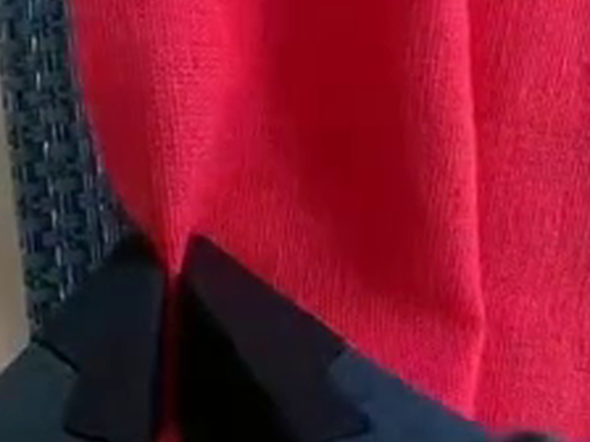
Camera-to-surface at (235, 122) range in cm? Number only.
11.9
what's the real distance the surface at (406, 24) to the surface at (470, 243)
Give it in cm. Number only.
3.2
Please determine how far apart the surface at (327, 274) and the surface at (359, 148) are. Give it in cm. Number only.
1.8
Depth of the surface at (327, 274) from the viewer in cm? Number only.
12.5
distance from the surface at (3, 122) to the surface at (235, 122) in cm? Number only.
3.4
